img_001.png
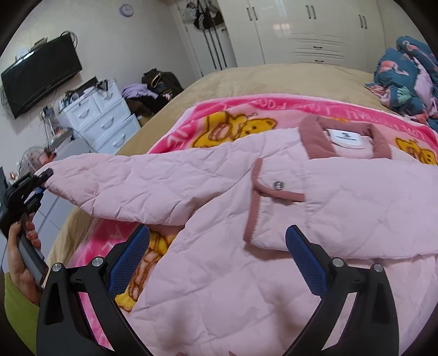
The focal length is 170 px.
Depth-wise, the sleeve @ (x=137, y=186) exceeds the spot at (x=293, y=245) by 9 in.
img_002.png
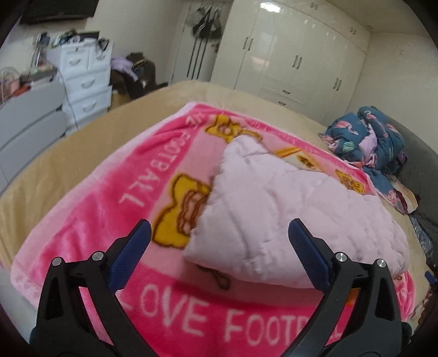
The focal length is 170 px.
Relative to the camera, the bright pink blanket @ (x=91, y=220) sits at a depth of 8 in.
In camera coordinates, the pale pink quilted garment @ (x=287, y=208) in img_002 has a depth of 8 in.
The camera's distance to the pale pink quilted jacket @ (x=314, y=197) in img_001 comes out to 7 in.
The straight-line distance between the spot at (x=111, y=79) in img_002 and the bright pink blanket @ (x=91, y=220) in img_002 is 58 in.
